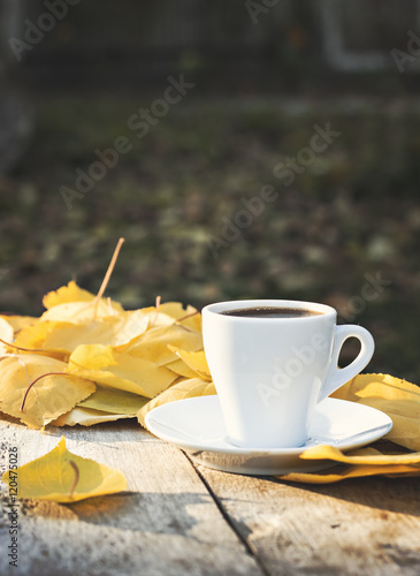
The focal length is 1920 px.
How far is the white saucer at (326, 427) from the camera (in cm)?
98.6
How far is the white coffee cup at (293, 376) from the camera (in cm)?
97.7
